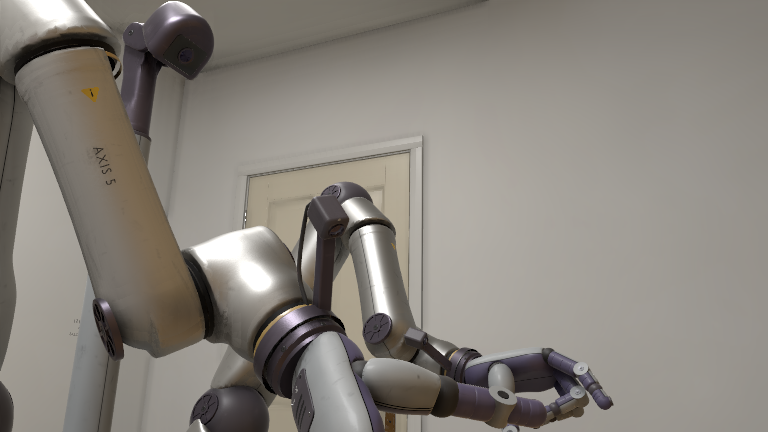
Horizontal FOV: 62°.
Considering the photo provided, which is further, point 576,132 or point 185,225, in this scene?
point 185,225

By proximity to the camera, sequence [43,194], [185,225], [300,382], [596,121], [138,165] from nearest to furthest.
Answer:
[300,382]
[138,165]
[596,121]
[43,194]
[185,225]

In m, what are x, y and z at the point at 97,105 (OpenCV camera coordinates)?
(-0.194, -0.075, 0.433)

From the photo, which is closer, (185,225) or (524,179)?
(524,179)

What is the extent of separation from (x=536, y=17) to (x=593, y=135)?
0.555 m

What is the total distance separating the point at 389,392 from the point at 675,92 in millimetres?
2111

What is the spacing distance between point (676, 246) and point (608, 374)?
0.460 meters

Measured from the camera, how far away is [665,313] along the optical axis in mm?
1985

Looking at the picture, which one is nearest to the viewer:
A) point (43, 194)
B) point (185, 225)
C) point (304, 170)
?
point (43, 194)

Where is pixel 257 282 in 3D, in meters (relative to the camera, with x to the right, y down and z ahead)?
(-0.086, 0.045, 0.433)

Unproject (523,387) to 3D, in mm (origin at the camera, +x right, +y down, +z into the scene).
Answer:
(174, 213, 793)

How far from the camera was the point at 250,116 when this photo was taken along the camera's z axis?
2.967m

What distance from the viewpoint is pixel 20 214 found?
7.674ft

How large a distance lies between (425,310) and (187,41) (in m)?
1.645

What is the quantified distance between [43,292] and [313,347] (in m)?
2.354

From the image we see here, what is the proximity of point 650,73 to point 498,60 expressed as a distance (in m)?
0.562

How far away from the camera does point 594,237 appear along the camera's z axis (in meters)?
2.142

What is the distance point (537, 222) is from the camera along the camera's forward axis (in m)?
2.240

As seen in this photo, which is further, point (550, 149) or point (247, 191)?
point (247, 191)

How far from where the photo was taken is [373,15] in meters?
2.697

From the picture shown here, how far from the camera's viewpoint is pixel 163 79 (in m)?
3.088

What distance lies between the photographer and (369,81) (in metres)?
2.727

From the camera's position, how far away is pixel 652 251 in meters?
2.051
